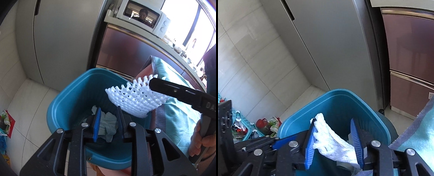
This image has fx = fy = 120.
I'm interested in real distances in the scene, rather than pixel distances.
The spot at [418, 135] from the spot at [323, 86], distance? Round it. 1.11m.
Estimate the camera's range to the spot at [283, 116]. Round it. 1.33m.
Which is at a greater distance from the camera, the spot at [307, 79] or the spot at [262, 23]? The spot at [307, 79].
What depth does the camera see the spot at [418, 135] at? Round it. 0.09m.
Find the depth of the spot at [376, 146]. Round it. 0.07m.
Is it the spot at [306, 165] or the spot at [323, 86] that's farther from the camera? The spot at [323, 86].
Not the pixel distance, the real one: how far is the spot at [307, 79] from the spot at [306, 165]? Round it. 1.40m.
